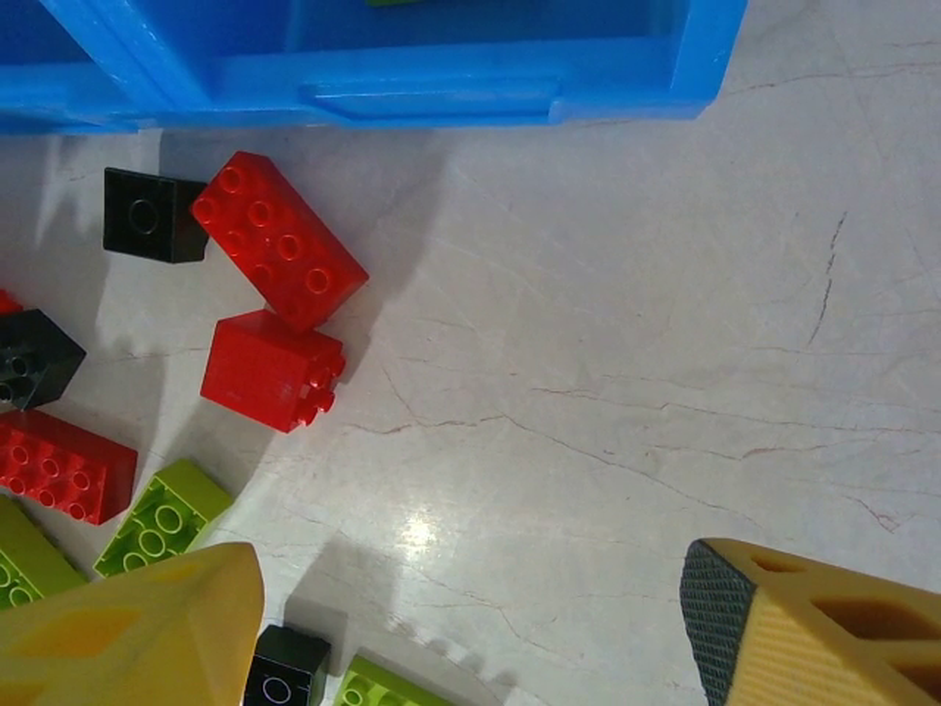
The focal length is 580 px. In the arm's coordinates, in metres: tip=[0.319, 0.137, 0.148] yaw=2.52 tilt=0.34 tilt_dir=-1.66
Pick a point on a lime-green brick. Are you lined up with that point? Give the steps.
Lime-green brick: pixel (181, 500)
Where the gripper would land: (533, 387)
Offset right in the picture ≈ -0.152 m
Offset up in the picture ≈ -0.052 m
Picture right, in the arm's axes = (cos(yaw), sin(yaw)) = (cos(2.52), sin(2.52)) = (-0.813, 0.582)
Picture up, in the arm's axes = (-sin(yaw), cos(yaw)) = (-0.582, -0.813)
Move = offset right · picture right + offset up · picture up = -0.152 · (-0.813, 0.582) + (-0.052) · (-0.582, -0.813) = (0.154, -0.046) m
New position = tip + move = (0.319, 0.137) + (0.154, -0.046) = (0.473, 0.091) m
Distance to move = √(0.154² + (-0.046)²) = 0.161 m
Lined up (within 0.02 m)? 0.161 ≥ 0.02, so no
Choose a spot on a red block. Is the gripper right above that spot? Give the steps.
Red block: pixel (250, 209)
Where the gripper would land: (533, 387)
Offset right in the picture ≈ -0.100 m
Offset up in the picture ≈ 0.069 m
Picture right, in the arm's axes = (cos(yaw), sin(yaw)) = (cos(2.52), sin(2.52)) = (-0.813, 0.582)
Picture up, in the arm's axes = (-sin(yaw), cos(yaw)) = (-0.582, -0.813)
Move = offset right · picture right + offset up · picture up = -0.100 · (-0.813, 0.582) + 0.069 · (-0.582, -0.813) = (0.041, -0.114) m
New position = tip + move = (0.319, 0.137) + (0.041, -0.114) = (0.360, 0.023) m
Distance to move = √(0.041² + (-0.114)²) = 0.121 m
Lined up (within 0.02 m)? 0.121 ≥ 0.02, so no
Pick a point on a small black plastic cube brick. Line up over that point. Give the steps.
Small black plastic cube brick: pixel (152, 224)
Where the gripper would land: (533, 387)
Offset right in the picture ≈ -0.144 m
Offset up in the picture ≈ 0.065 m
Picture right, in the arm's axes = (cos(yaw), sin(yaw)) = (cos(2.52), sin(2.52)) = (-0.813, 0.582)
Picture up, in the arm's axes = (-sin(yaw), cos(yaw)) = (-0.582, -0.813)
Move = offset right · picture right + offset up · picture up = -0.144 · (-0.813, 0.582) + 0.065 · (-0.582, -0.813) = (0.079, -0.137) m
New position = tip + move = (0.319, 0.137) + (0.079, -0.137) = (0.398, 0.000) m
Distance to move = √(0.079² + (-0.137)²) = 0.158 m
Lined up already (within 0.02 m)? 0.158 ≥ 0.02, so no
